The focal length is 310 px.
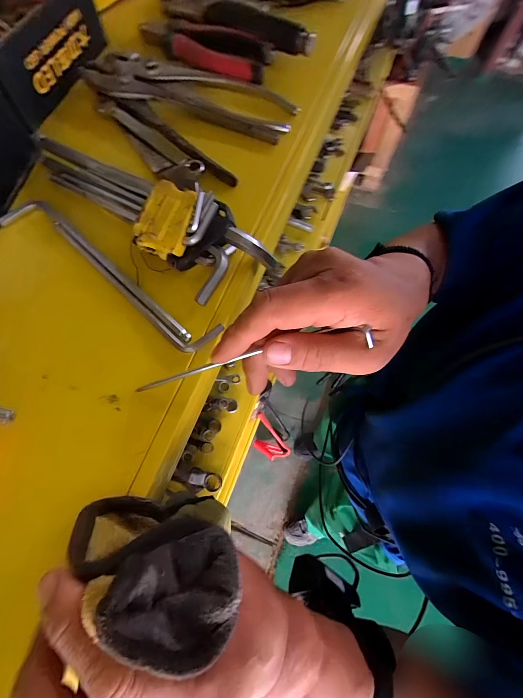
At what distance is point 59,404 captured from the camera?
19.1 cm

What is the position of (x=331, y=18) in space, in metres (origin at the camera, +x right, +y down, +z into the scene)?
(0.084, -0.396, 0.383)

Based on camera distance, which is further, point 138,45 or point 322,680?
point 138,45

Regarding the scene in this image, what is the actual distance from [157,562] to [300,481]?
4.284 ft

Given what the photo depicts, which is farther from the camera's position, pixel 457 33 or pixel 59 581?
pixel 457 33

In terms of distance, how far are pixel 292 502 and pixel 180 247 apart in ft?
4.37

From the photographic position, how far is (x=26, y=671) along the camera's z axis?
4.50 inches

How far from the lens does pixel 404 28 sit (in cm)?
117.1

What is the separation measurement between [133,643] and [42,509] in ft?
0.32

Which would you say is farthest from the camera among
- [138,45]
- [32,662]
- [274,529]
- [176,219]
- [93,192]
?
[274,529]

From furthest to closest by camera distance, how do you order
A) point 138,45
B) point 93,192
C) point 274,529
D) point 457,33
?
point 457,33 > point 274,529 > point 138,45 > point 93,192

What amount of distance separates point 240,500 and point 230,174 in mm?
1325

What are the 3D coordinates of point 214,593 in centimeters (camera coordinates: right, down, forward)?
(-2.0, 10.6, 13.4)

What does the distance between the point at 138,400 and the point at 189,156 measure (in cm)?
20.5

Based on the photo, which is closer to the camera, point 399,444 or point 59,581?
point 59,581

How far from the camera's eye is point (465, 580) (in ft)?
0.86

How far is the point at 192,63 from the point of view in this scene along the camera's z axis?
12.07 inches

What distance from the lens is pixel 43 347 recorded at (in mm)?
209

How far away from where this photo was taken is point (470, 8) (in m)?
1.73

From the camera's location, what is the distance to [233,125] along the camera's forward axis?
28.2cm

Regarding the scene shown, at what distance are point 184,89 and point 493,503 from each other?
436 mm

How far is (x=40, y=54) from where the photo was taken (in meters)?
0.26

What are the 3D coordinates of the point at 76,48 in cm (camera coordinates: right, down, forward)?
(-17.6, -28.4, 29.6)
